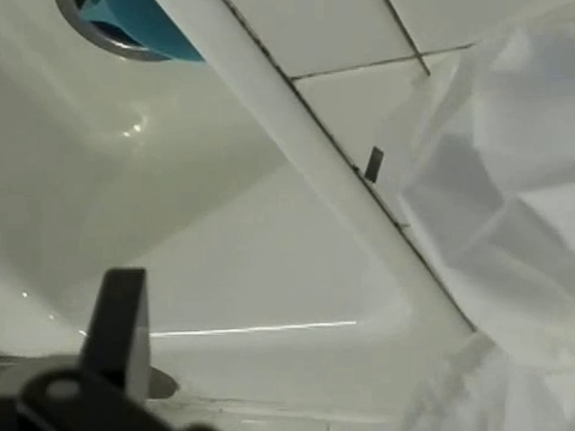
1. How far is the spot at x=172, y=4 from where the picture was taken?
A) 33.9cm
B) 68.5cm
A
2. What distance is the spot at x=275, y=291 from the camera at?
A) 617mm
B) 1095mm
A
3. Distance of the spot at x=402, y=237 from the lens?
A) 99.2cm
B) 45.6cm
B
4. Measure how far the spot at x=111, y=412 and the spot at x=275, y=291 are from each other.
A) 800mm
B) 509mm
B
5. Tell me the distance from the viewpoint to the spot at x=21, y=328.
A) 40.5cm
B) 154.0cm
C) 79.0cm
C
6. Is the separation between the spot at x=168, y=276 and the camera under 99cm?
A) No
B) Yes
B
